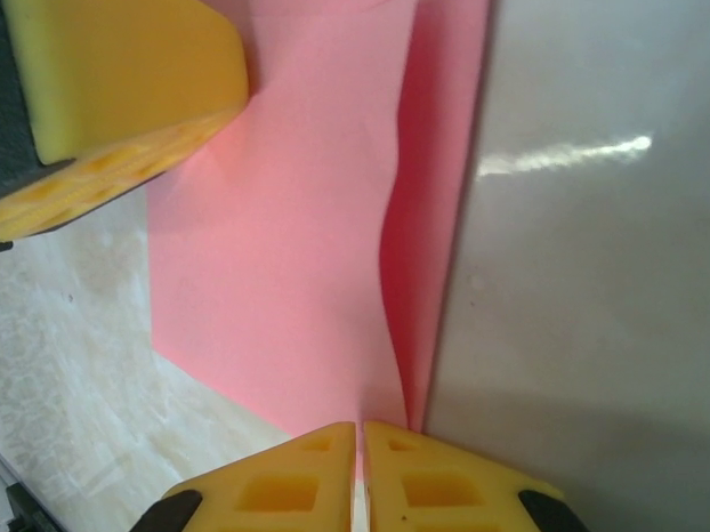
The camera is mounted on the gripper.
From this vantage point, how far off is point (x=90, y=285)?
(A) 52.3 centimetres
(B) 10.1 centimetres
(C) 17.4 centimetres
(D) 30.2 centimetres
C
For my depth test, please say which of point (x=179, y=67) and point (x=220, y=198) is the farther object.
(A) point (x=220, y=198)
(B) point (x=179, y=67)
A
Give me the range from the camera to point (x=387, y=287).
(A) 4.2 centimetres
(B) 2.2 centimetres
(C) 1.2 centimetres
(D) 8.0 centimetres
D
